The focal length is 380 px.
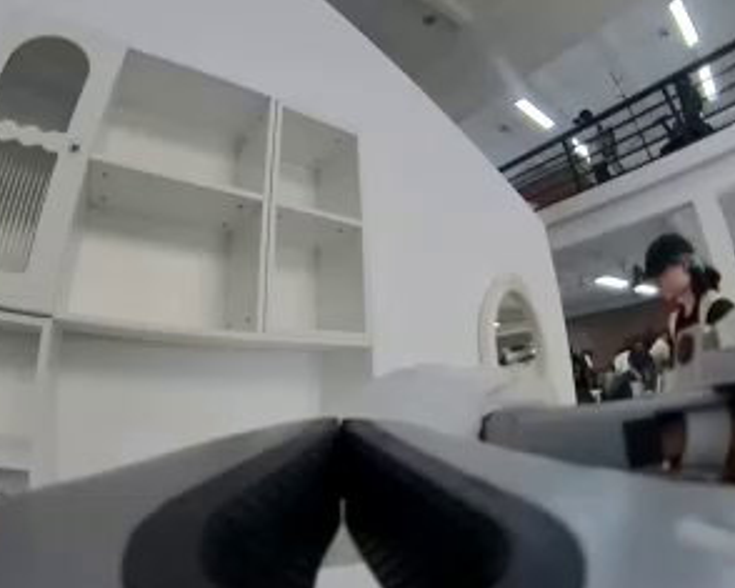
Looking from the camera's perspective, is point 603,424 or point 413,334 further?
point 413,334

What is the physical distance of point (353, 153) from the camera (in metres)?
1.065

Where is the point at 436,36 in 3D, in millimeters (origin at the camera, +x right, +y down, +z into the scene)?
(1118, -3820, 4842)

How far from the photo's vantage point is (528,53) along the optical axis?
4634mm

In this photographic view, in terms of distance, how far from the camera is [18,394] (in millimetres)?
623

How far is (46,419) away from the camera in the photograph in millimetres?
543

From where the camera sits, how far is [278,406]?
3.328ft

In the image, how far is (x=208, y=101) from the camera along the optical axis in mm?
869

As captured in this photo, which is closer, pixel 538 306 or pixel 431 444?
pixel 431 444

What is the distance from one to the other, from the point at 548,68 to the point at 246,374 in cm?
605.5

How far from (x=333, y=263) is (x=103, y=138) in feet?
2.293

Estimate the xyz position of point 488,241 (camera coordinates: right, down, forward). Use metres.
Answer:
(0.613, -0.254, 1.860)

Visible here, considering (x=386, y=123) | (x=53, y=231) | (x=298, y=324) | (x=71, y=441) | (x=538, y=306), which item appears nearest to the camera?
(x=53, y=231)

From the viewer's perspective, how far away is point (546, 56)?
14.829 feet

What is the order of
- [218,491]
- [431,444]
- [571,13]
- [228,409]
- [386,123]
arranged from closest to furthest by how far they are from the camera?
[218,491], [431,444], [228,409], [386,123], [571,13]

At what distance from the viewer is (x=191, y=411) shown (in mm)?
867

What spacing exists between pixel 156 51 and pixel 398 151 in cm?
107.6

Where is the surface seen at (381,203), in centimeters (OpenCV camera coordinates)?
(5.6, -34.3, 141.5)

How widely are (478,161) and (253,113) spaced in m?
1.434

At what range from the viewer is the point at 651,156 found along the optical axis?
3.618 meters

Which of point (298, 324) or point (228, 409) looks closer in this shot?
point (228, 409)

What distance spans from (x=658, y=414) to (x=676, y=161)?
433.2cm

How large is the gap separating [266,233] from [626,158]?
15.760ft
